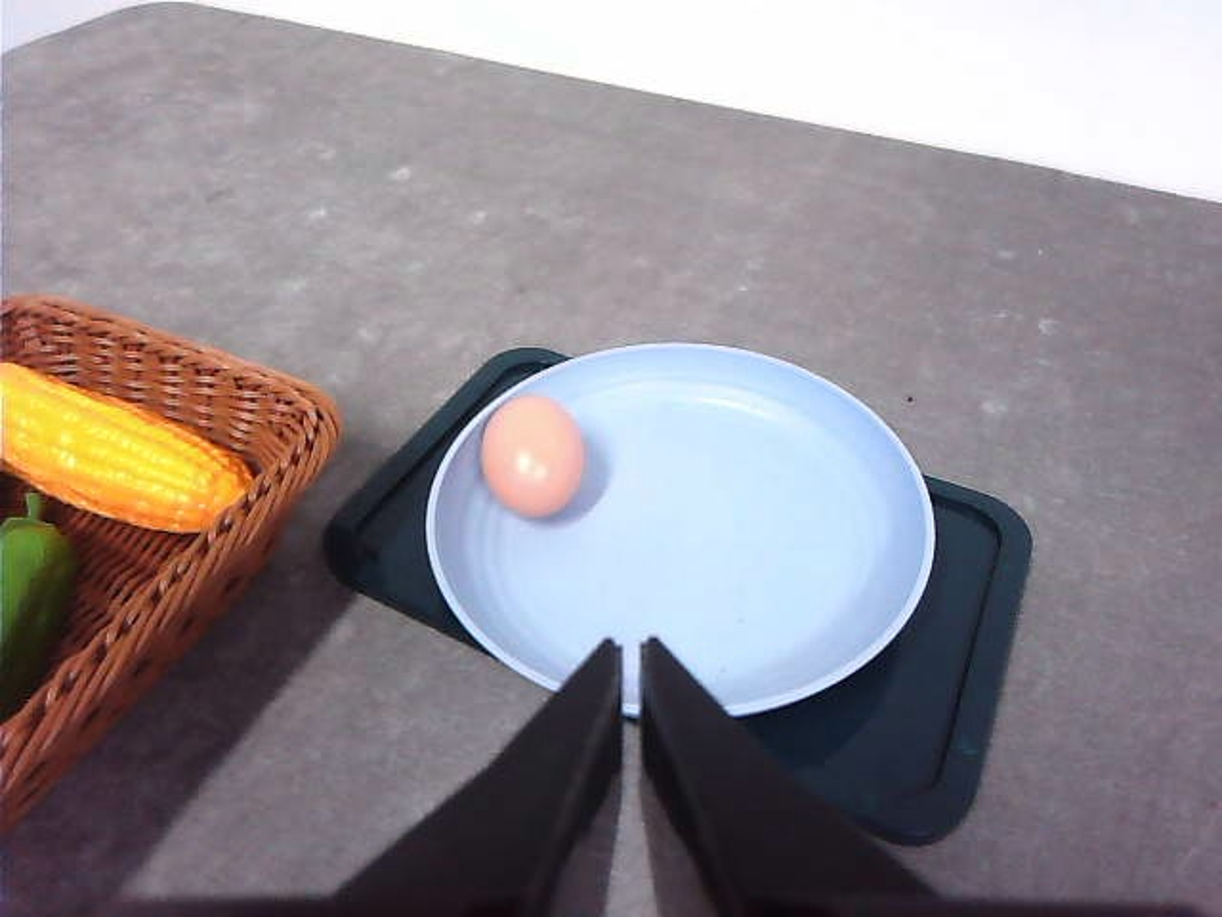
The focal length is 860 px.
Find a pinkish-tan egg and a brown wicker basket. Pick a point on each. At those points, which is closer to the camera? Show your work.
Pinkish-tan egg: at (535, 453), depth ≈ 34.6 cm
Brown wicker basket: at (172, 572), depth ≈ 27.9 cm
Depths: 27.9 < 34.6
Answer: brown wicker basket
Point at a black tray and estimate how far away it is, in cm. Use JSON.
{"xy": [934, 747], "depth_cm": 29.9}
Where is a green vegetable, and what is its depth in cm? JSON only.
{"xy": [25, 585], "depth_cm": 29.8}
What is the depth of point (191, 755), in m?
0.30
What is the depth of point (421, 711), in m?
0.31
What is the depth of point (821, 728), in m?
0.30
